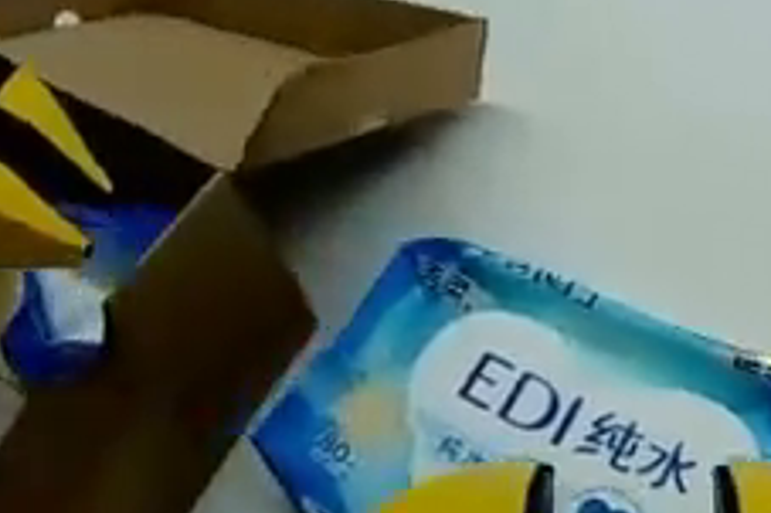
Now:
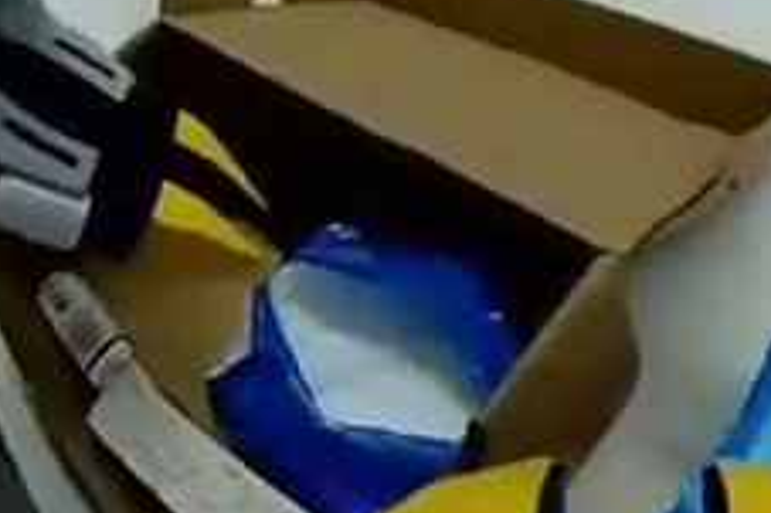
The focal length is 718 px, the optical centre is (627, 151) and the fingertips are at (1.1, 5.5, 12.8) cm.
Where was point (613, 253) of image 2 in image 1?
[222, 171]
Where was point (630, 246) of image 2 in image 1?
[236, 164]
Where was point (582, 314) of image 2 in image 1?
[200, 222]
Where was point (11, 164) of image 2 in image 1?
out of view
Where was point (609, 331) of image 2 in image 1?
[244, 251]
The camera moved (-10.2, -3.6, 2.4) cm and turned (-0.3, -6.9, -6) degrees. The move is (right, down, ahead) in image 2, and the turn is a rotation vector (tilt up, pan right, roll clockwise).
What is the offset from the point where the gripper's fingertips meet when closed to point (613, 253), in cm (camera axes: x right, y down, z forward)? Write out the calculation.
In image 1: (222, 171)
Lens distortion: too large to triangulate
Estimated depth ~ 20.1 cm
Right of the camera = (x - centre x) * depth / focal length = (613 - 627) * 20.1 / 718 = -0.4 cm
Down from the camera = (y - centre y) * depth / focal length = (253 - 151) * 20.1 / 718 = 2.9 cm
Offset = (right, down, depth) - fingertips = (-0.4, 2.9, 20.1) - (1.1, 5.5, 12.8) = (-1.5, -2.6, 7.3) cm
Between the fingers? no
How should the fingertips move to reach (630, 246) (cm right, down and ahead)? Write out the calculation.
In image 1: (236, 164)
Lens distortion: too large to triangulate
Estimated depth ~ 20.5 cm
Right of the camera = (x - centre x) * depth / focal length = (630 - 627) * 20.5 / 718 = 0.1 cm
Down from the camera = (y - centre y) * depth / focal length = (246 - 151) * 20.5 / 718 = 2.7 cm
Offset = (right, down, depth) - fingertips = (0.1, 2.7, 20.5) - (1.1, 5.5, 12.8) = (-1.0, -2.8, 7.7) cm
Between the fingers? no
